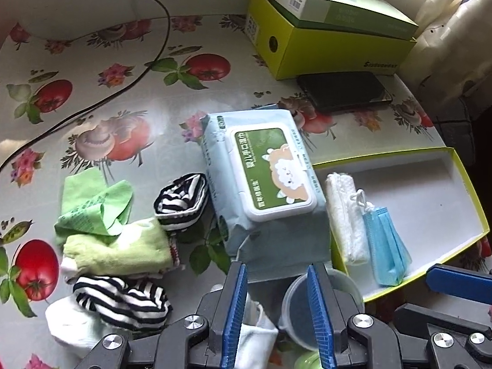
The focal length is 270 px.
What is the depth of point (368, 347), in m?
0.068
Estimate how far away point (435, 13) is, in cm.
39.0
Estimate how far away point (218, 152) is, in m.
0.240
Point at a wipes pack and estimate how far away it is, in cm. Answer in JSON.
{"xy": [267, 197], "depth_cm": 22.2}
